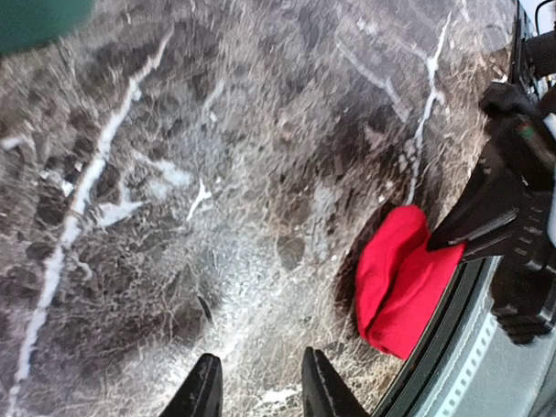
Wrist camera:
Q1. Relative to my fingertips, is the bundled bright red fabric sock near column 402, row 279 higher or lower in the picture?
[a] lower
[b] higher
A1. b

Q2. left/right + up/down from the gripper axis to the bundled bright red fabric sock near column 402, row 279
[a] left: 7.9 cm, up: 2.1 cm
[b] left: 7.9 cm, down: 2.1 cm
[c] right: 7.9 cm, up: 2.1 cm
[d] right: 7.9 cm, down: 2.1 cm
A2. d

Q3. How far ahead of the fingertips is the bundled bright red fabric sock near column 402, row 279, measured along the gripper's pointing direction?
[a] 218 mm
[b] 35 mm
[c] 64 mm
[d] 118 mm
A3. c

